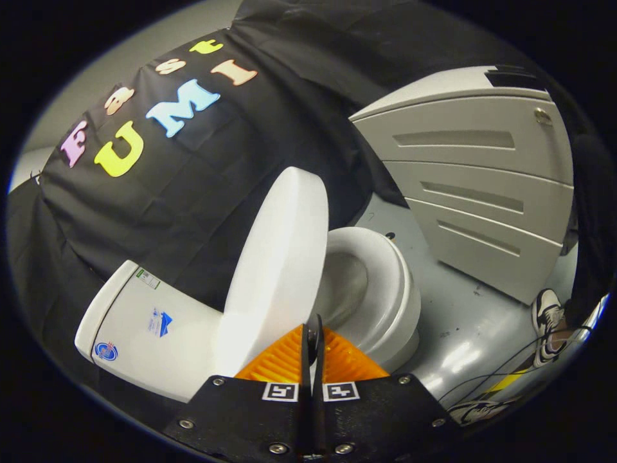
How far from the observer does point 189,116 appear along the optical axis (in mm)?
784

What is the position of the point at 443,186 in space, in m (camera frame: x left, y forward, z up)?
(-0.223, 0.293, 0.090)

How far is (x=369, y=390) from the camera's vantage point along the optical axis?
0.06 m

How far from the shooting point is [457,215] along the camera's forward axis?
1.022 feet

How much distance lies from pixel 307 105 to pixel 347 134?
0.27m

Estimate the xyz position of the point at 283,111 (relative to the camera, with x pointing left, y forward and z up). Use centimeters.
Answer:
(13.4, 90.1, 69.8)

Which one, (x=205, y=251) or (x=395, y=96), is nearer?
(x=395, y=96)

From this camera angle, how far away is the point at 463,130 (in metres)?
0.17

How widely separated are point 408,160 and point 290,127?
2.639ft

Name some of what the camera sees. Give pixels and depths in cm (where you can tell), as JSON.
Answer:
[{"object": "raised toilet lid", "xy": [277, 258]}, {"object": "grey cabinet", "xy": [477, 186], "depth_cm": 22.1}]

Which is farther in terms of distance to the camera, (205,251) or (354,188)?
(354,188)

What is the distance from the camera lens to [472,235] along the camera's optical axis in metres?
0.31

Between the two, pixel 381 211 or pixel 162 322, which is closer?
pixel 162 322

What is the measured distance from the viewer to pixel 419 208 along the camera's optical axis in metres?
0.41

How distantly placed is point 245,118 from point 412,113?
0.91 metres

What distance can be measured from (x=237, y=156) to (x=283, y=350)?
0.98 meters

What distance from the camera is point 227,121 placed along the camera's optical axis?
84.2cm

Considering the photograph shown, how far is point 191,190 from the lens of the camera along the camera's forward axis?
86.3 cm
